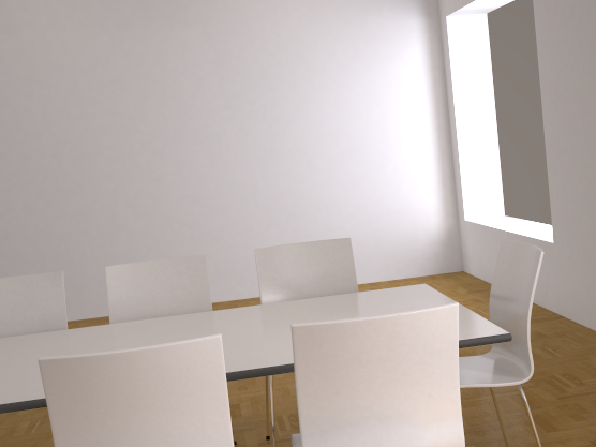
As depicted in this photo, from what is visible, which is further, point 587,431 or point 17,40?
point 17,40

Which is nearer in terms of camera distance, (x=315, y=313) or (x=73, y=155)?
(x=315, y=313)

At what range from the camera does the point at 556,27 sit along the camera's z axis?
6.16 metres

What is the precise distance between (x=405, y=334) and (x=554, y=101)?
415cm

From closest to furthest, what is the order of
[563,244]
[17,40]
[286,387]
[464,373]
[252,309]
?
[464,373]
[252,309]
[286,387]
[563,244]
[17,40]

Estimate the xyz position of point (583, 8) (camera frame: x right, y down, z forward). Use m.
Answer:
(1.75, -1.32, 5.69)

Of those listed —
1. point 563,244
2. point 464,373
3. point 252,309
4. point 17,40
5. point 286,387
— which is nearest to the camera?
point 464,373

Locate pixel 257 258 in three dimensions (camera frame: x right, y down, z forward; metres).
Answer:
(-0.19, 0.17, 4.61)

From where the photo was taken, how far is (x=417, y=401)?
8.87 feet

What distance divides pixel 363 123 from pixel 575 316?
10.9ft

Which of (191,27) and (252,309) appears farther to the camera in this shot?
(191,27)

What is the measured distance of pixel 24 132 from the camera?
8745mm

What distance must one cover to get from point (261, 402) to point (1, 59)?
15.7ft

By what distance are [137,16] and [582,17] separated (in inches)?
175

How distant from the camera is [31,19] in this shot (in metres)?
8.67

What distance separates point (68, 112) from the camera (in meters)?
8.77

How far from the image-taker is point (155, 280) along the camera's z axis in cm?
458

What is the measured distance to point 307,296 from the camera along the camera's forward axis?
4.61 m

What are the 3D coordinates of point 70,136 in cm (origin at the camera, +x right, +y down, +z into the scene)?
(-205, -79, 878)

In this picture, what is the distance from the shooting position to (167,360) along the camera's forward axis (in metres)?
2.55

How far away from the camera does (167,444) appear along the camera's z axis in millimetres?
2639

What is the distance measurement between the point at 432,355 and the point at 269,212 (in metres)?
6.40

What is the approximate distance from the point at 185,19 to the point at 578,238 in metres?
4.36
